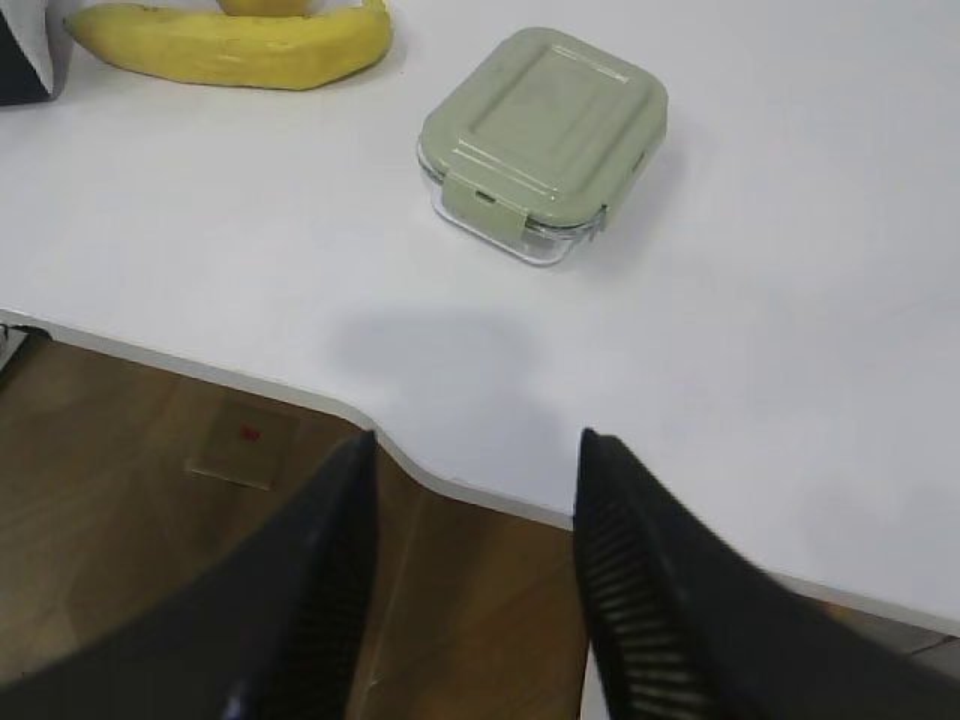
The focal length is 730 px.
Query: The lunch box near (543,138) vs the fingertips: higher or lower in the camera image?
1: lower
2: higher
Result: 2
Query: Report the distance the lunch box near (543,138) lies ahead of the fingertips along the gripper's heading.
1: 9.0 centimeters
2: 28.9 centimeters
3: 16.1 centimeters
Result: 2
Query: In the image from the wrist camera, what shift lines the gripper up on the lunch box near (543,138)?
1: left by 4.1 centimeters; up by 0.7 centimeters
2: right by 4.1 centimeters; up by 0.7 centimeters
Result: 2
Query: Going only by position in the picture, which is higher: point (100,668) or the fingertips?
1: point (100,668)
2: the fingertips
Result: 2
